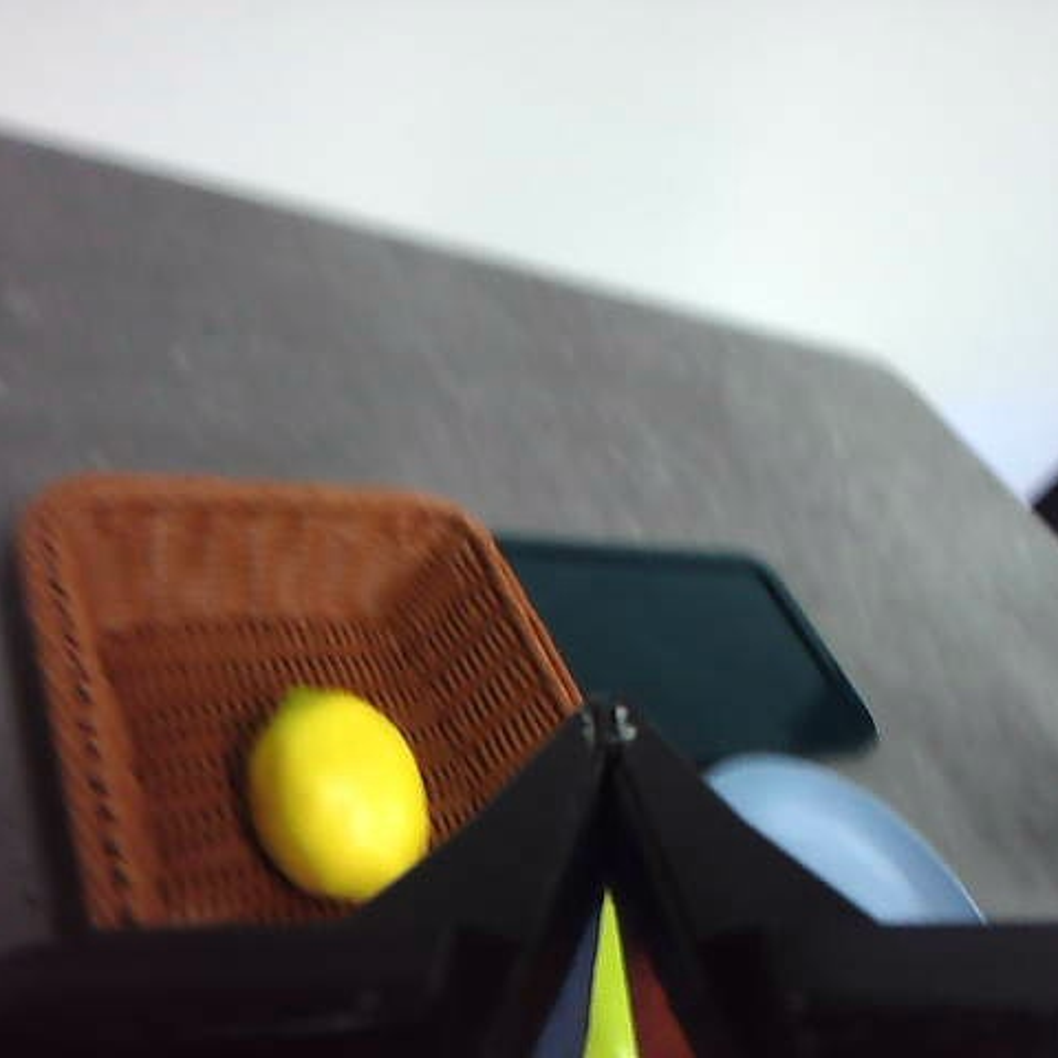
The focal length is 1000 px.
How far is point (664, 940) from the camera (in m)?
0.086
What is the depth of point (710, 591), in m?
0.637
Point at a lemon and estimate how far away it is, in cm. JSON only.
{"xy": [338, 803], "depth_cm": 32.7}
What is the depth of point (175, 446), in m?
0.494
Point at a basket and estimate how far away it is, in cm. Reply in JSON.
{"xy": [186, 596], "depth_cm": 40.7}
